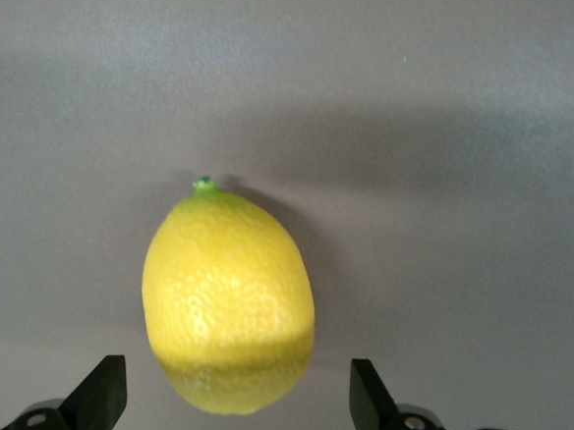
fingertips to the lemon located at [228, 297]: 58 mm
